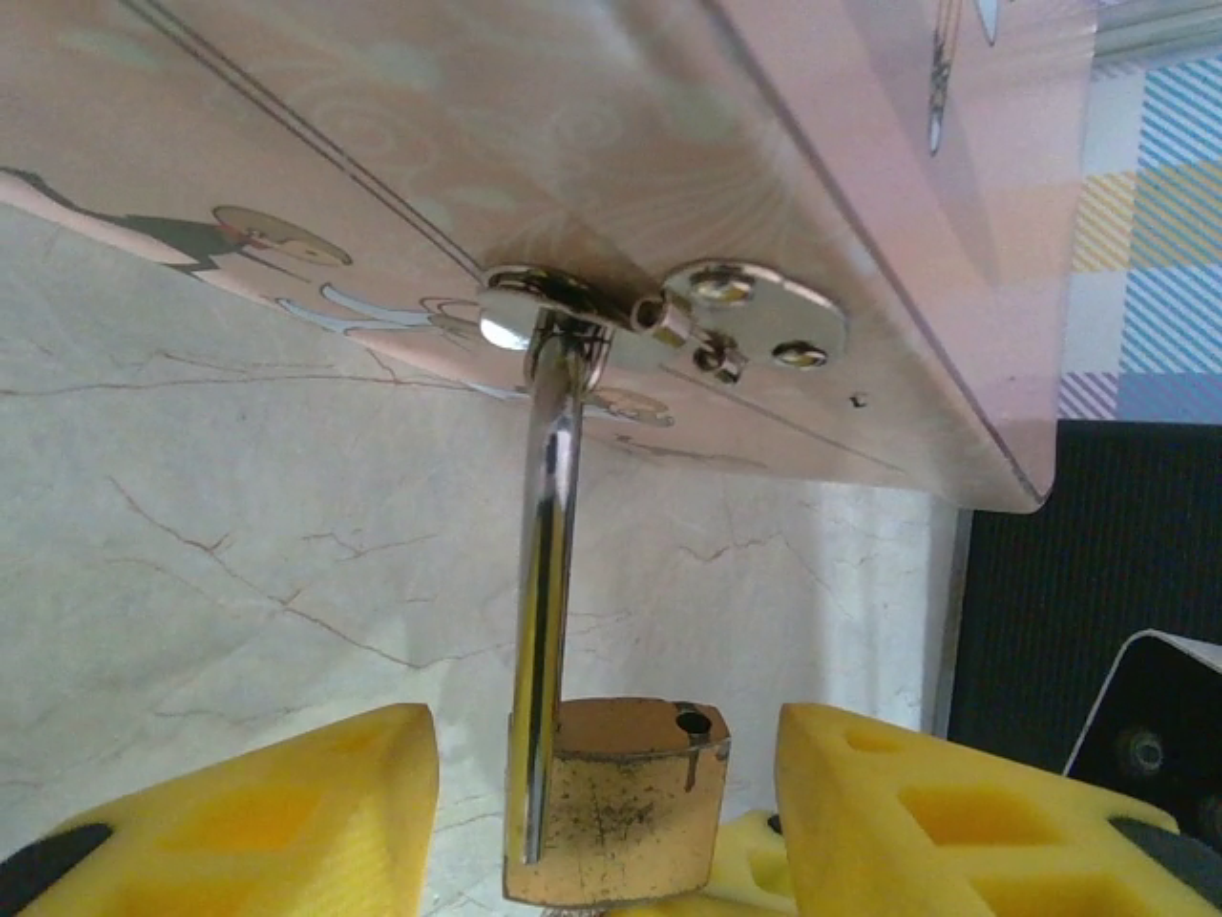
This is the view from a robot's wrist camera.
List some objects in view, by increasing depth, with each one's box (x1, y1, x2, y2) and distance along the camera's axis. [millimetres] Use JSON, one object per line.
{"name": "brass padlock", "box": [504, 309, 729, 909], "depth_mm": 97}
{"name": "plaid cloth", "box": [1060, 55, 1222, 424], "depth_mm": 605}

